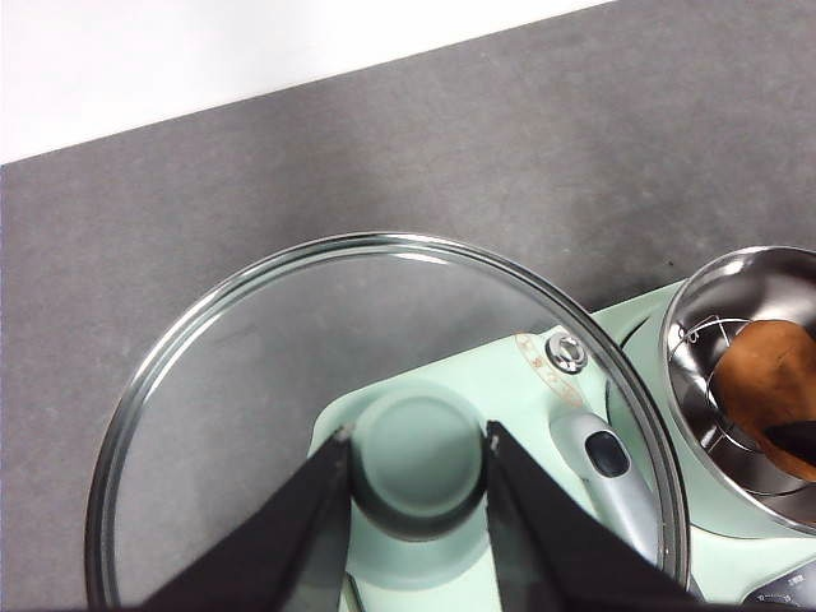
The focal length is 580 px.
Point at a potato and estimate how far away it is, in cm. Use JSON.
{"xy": [770, 384], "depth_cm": 35.3}
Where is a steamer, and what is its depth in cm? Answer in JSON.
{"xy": [713, 318], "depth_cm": 37.4}
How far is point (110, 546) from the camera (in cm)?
14.5
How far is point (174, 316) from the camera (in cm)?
44.9
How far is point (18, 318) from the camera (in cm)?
44.2
